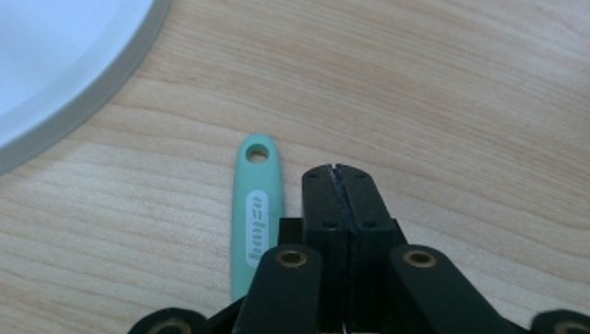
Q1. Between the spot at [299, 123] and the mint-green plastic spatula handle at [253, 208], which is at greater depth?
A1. The spot at [299, 123]

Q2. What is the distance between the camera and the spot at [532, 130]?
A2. 14.3cm

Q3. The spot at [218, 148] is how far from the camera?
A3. 13.8cm

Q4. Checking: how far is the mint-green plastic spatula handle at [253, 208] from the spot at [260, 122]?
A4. 3.7cm

